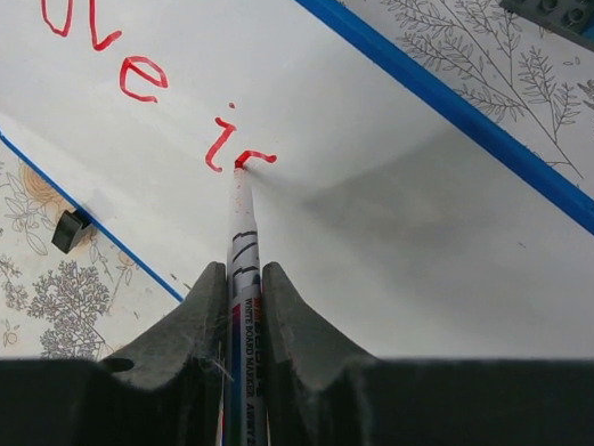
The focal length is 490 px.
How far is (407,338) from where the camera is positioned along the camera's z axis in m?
0.202

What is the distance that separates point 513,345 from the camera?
0.173 meters

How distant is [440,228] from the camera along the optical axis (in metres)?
0.158

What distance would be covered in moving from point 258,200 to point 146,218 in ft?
0.295

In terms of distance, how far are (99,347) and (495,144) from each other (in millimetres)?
284

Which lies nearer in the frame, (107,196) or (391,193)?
(391,193)

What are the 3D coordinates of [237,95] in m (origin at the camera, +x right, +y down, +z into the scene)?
(-0.021, -0.044, 0.168)

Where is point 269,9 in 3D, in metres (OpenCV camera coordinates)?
(-0.008, -0.061, 0.140)

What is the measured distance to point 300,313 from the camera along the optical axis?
4.00 inches

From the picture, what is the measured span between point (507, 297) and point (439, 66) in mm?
195

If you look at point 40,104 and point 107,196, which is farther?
point 107,196

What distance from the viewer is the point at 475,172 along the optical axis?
0.139 metres

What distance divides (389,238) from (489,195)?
0.040 metres

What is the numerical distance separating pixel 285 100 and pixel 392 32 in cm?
18.6

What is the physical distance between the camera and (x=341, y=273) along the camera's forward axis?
19.8cm

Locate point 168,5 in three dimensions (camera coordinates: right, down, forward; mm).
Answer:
(-43, -73, 159)

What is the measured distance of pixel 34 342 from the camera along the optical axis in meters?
0.323

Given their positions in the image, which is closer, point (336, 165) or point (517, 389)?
point (517, 389)

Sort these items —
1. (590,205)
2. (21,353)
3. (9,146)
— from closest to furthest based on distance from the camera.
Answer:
(590,205) < (9,146) < (21,353)

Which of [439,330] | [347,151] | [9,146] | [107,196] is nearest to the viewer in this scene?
[347,151]

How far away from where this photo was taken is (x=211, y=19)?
0.504 feet

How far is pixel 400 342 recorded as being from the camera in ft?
0.676

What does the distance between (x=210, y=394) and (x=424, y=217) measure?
0.318ft
